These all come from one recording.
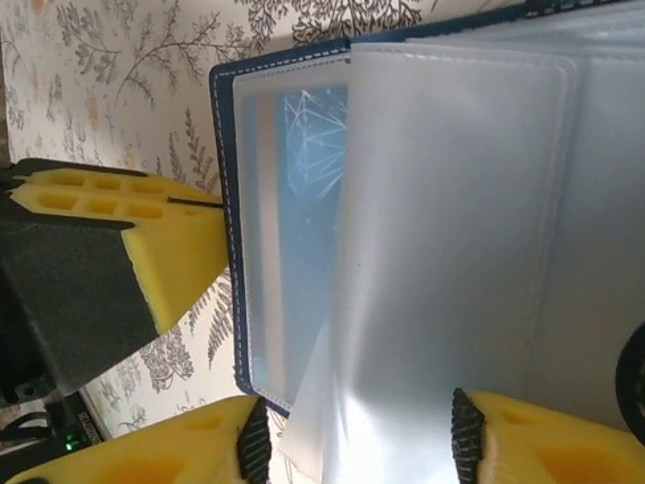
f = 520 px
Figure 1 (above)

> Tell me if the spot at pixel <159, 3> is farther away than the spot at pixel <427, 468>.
yes
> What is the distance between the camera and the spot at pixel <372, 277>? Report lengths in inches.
4.0 inches
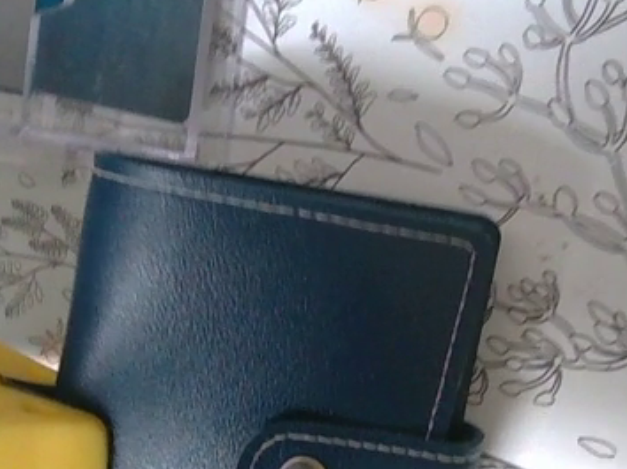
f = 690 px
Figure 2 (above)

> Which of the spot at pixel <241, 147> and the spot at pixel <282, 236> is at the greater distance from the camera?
the spot at pixel <241, 147>
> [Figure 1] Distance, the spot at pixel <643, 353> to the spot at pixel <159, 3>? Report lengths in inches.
8.2 inches
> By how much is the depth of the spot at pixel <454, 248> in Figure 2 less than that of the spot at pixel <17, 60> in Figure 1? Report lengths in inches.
11.9 inches
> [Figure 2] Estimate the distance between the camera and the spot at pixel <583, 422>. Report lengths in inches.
5.2 inches
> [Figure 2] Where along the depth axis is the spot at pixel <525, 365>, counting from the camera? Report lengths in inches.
5.4 inches
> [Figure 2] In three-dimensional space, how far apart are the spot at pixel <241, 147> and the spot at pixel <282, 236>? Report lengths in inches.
2.1 inches
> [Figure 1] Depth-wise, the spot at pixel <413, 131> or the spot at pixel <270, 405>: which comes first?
the spot at pixel <413, 131>
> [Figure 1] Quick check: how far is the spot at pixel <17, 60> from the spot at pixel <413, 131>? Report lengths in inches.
17.5 inches
